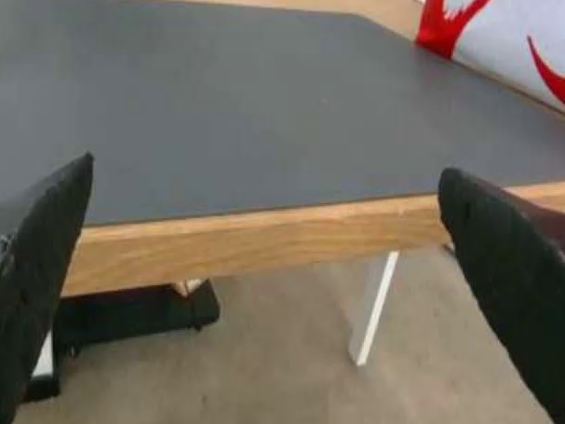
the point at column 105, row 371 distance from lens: 1147 millimetres
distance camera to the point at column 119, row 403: 1091 millimetres
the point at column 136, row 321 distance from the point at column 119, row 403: 194 millimetres
